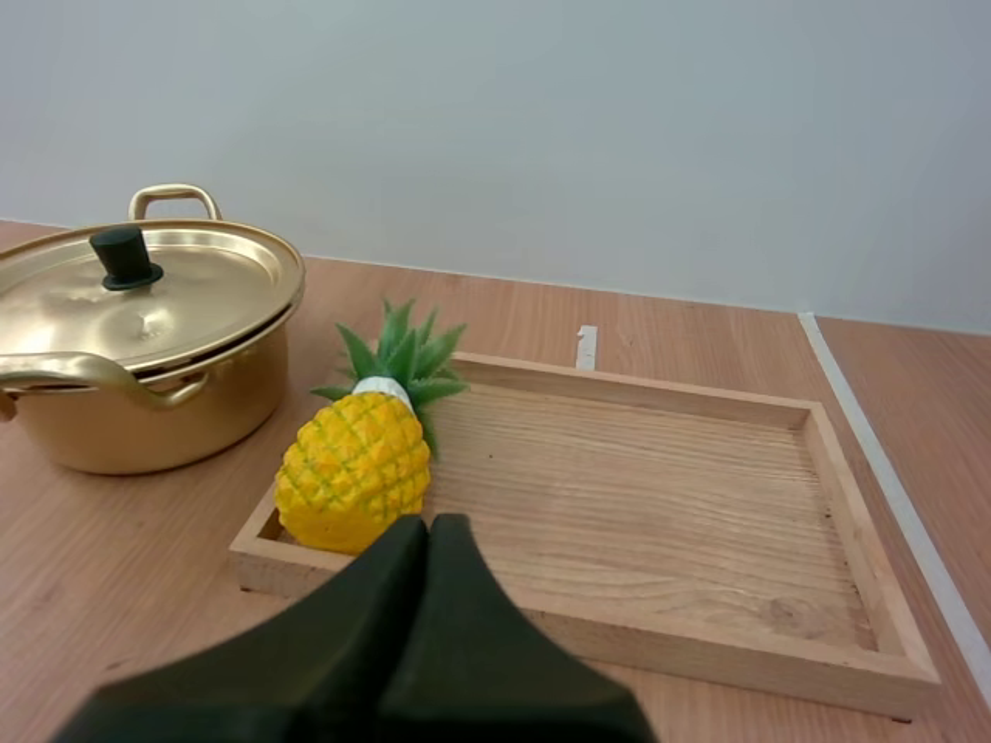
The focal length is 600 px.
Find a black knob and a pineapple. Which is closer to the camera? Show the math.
Black knob: at (121, 251), depth ≈ 28.4 cm
Pineapple: at (356, 468), depth ≈ 21.9 cm
Comparison: 21.9 < 28.4
Closer: pineapple
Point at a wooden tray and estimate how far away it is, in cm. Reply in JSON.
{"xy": [678, 530], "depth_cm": 27.1}
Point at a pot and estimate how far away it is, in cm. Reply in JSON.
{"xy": [143, 325], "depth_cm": 27.4}
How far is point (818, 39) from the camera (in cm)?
35.7
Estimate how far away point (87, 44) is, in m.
0.434
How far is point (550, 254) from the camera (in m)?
0.470
